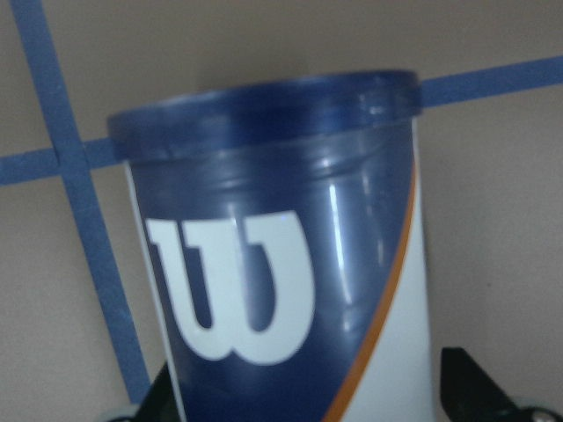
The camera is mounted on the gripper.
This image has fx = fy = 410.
distance camera the bucket near x=281, y=264
A: 20.0 centimetres
B: 9.5 centimetres
B
How far from the camera would you say pixel x=516, y=276 is?
A: 16.7 centimetres
B: 94.7 centimetres
C: 29.7 centimetres
D: 53.1 centimetres
A
How much more remote from the camera is pixel x=545, y=251 than pixel x=174, y=73?
A: 2.3 centimetres
B: 4.0 centimetres
C: 7.2 centimetres
A
how far away is pixel x=414, y=28 from the bucket near x=281, y=264
A: 5.7 centimetres
B: 3.1 centimetres
C: 10.4 centimetres
C
